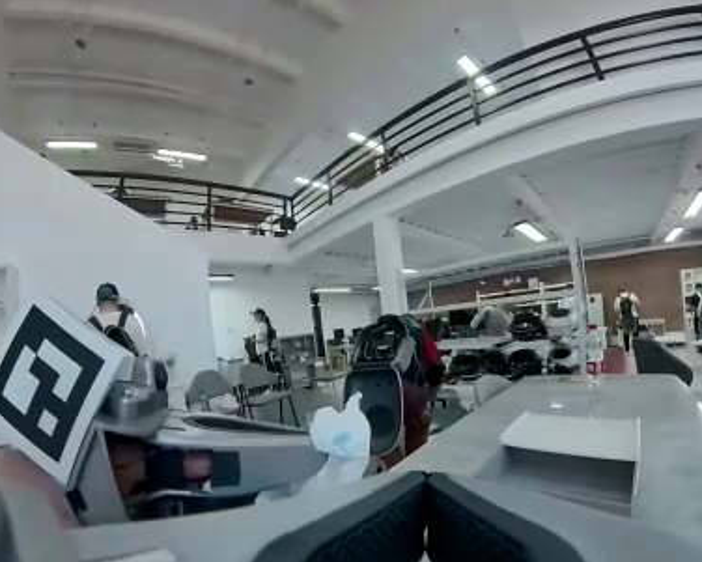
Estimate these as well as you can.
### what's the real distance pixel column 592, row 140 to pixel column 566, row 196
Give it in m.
Approximately 1.75 meters.

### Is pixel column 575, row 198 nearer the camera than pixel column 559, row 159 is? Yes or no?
No.

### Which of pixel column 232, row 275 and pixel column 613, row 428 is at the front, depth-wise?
Pixel column 613, row 428.

